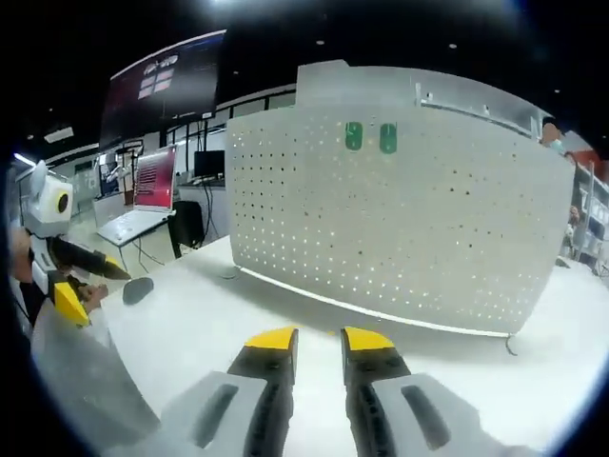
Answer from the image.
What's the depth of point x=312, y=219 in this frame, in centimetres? 35.1 cm.
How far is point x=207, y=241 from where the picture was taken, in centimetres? 241.0 cm.
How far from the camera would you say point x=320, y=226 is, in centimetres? 34.9 cm.
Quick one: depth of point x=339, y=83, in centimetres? 224.8 cm.
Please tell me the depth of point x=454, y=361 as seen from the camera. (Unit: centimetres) 22.7 cm.
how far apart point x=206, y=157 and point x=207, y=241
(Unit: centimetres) 122.8 cm.
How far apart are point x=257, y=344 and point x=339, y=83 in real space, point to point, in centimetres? 309.3 cm.
